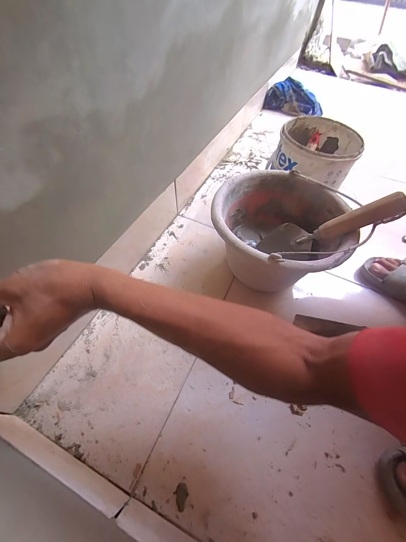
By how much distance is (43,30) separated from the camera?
20.7 centimetres

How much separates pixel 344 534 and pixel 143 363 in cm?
34.9

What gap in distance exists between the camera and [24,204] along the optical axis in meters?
0.253

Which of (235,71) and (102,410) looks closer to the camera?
(102,410)

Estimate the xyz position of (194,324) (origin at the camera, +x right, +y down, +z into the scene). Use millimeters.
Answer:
(-8, 52, 227)

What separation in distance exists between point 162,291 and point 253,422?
276 mm

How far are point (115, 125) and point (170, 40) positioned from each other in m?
0.168

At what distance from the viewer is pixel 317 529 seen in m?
0.304

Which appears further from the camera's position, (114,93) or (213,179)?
(213,179)

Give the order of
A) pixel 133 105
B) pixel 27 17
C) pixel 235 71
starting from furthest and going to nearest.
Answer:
1. pixel 235 71
2. pixel 133 105
3. pixel 27 17

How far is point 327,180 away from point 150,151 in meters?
0.374

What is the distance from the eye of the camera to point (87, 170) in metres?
0.313

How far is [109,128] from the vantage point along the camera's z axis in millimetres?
323

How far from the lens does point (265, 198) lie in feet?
1.682

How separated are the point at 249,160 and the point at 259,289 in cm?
48.7

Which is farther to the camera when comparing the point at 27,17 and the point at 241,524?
the point at 241,524

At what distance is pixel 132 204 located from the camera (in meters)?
0.435

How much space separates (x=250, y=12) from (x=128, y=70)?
488mm

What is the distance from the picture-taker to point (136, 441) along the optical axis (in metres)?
0.343

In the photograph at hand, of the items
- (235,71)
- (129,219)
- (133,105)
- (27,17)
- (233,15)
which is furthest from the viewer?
(235,71)

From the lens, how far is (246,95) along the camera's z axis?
0.765 m

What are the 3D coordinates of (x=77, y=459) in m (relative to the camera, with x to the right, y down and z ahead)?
(-0.173, 0.259, 0.325)

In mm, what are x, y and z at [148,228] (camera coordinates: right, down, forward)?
(-134, -105, 584)
